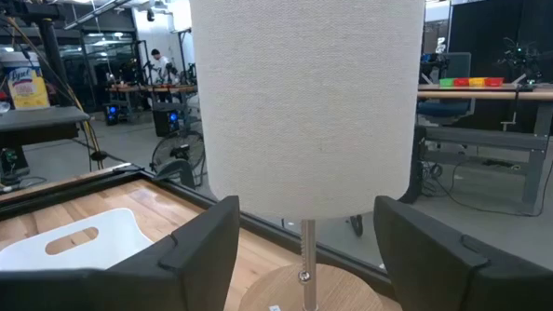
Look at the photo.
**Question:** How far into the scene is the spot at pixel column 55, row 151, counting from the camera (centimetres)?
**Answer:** 390.5 cm.

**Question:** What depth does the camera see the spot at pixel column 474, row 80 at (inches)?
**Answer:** It's 79.5 in away.

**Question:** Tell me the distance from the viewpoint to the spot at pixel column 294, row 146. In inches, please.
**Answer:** Estimated at 7.3 in.

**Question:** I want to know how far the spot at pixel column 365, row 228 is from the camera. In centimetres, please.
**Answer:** The camera is 189.6 cm from the spot at pixel column 365, row 228.

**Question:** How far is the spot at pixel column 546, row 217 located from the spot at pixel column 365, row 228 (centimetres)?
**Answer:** 108.7 cm or so.

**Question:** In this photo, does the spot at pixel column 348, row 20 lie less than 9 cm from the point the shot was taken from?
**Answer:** No.

